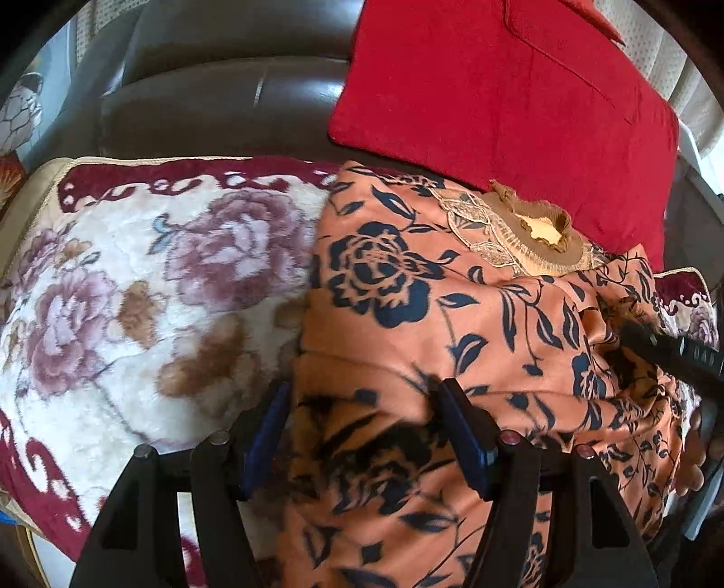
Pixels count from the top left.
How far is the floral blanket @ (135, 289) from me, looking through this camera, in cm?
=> Around 16.9 cm.
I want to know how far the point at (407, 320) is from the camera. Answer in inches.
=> Around 5.0 in.
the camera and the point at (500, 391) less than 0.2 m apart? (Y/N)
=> Y.
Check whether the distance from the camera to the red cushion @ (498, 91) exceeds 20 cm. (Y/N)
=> Y.
